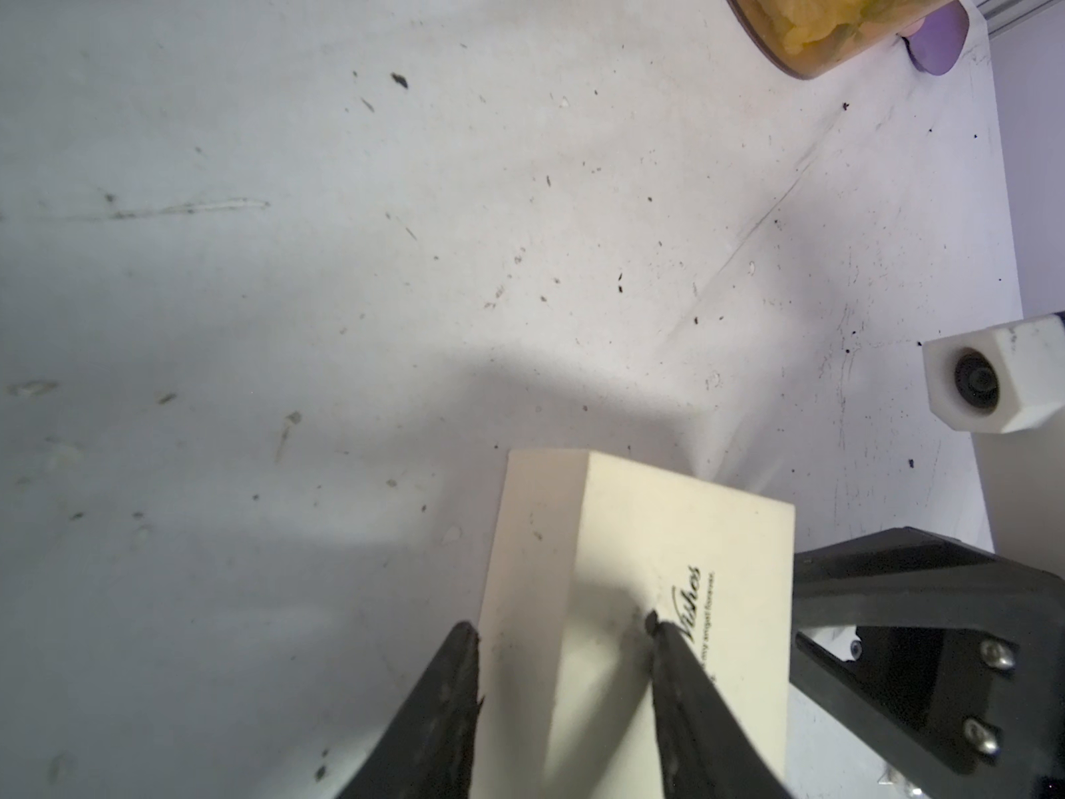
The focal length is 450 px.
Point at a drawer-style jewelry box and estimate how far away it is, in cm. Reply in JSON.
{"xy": [665, 540], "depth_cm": 10.1}
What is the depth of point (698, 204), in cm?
17.5
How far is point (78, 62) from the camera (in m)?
0.078
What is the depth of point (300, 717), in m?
0.090
